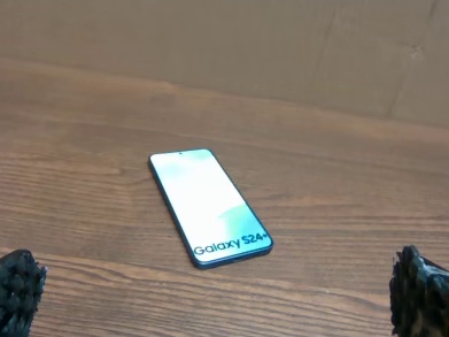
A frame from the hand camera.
What's the range from the camera to the phone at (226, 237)? 0.327 m
To get my fingers lined up with the phone, which way and how far do I move sideways? 0.005 m right
